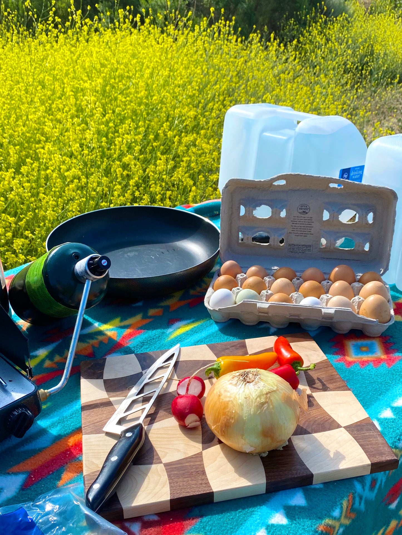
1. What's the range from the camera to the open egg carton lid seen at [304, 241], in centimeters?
120.8
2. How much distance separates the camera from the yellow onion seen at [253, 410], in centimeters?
82.8
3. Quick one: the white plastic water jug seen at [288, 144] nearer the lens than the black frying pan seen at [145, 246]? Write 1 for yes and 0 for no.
0
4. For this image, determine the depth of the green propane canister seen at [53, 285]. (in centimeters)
97.6
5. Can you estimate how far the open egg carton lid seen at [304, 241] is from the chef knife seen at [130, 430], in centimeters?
49.0
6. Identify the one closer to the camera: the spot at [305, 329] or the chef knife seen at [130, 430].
chef knife seen at [130, 430]
